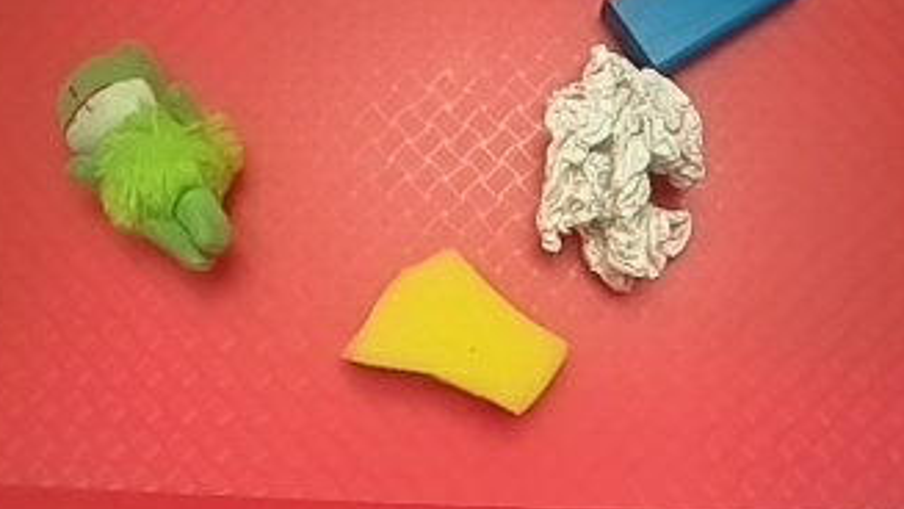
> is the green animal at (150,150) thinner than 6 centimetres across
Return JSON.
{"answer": true}
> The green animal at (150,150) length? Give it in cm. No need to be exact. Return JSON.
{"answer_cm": 6}
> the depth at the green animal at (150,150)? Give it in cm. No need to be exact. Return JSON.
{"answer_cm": 27}
